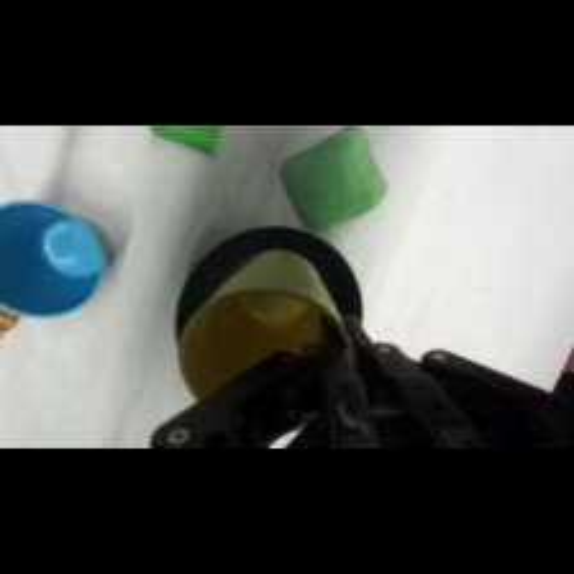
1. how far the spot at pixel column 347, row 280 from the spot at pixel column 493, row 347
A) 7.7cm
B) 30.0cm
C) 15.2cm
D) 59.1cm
B
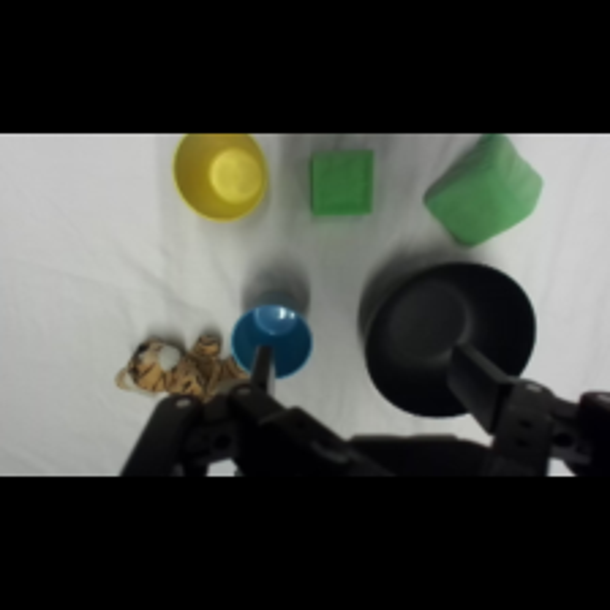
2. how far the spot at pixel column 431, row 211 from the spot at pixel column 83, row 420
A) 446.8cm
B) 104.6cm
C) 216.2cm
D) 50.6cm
D
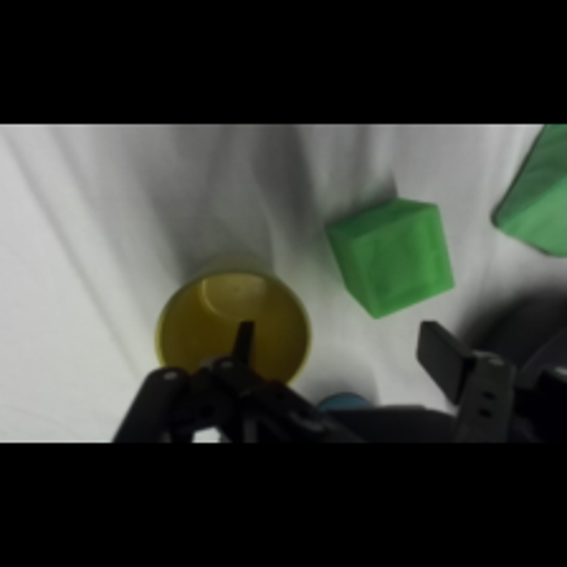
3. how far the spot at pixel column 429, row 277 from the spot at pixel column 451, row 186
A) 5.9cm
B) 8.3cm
B
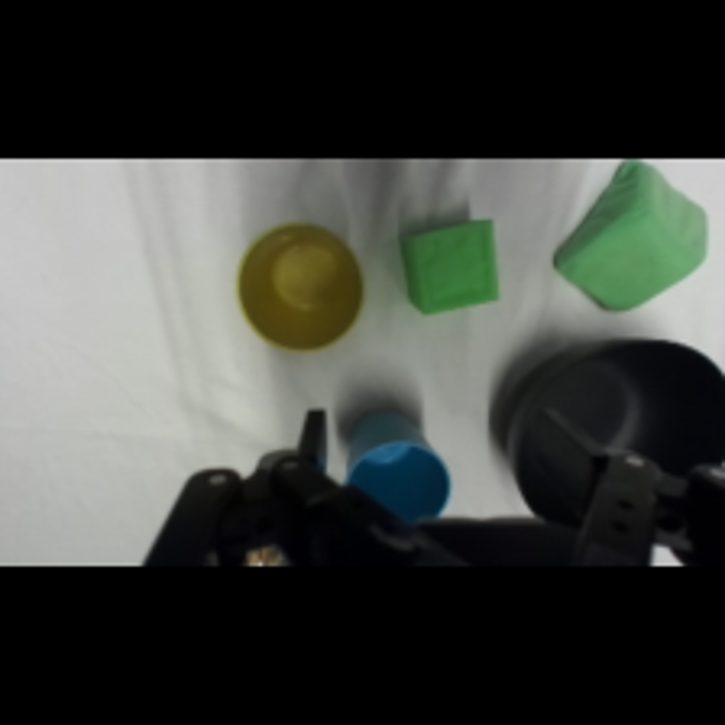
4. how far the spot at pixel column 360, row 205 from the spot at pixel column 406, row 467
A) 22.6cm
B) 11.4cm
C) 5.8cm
A
